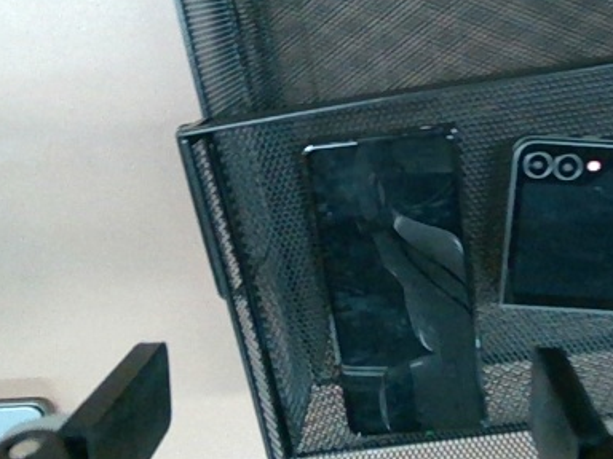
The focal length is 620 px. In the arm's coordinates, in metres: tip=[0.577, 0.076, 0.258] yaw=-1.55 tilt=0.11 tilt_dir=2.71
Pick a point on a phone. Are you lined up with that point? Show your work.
Phone: at (586, 222)
Spot straight below the gripper: (382, 213)
Gap right in the picture: about 0.091 m
Gap up in the picture: about -0.003 m
Picture right, in the arm's axes = (cos(yaw), sin(yaw)) = (cos(-1.55), sin(-1.55)) = (0.021, -1.000)
Picture up, in the arm's axes = (-sin(yaw), cos(yaw)) = (1.000, 0.021)
Move = gap right * picture right + gap up * picture up = 0.091 * (0.021, -1.000) + (-0.003) * (1.000, 0.021) = (-0.001, -0.091) m
Target = tip + move = (0.577, 0.076) + (-0.001, -0.091) = (0.576, -0.015) m
Length of the move = sqrt((-0.001)^2 + (-0.091)^2) = 0.091 m
Lined up (within 0.02 m)? 0.091 >= 0.02, so no
